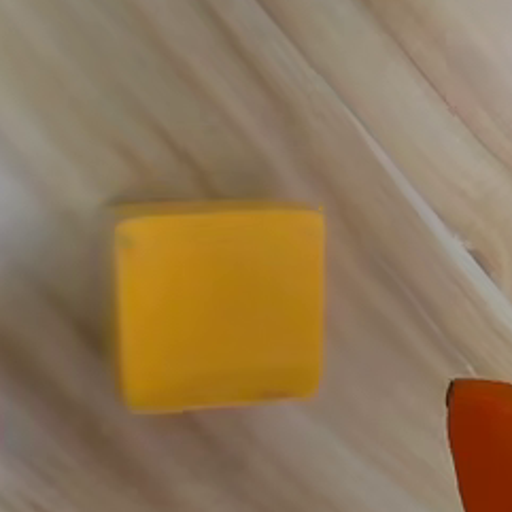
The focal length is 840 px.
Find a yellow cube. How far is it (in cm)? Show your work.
Pixel: (217, 277)
Endpoints: (117, 308), (323, 303)
Size in pixels = sqrt((323 - 117)^2 + (308 - 303)^2) = 206 px
Actual size: about 4.4 cm
Depth = focal length * actual size / size in pixels = 840 * 4.4 / 206 = 17.9 cm
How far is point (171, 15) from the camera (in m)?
0.182
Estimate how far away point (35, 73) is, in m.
0.181
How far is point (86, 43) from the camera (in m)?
0.181
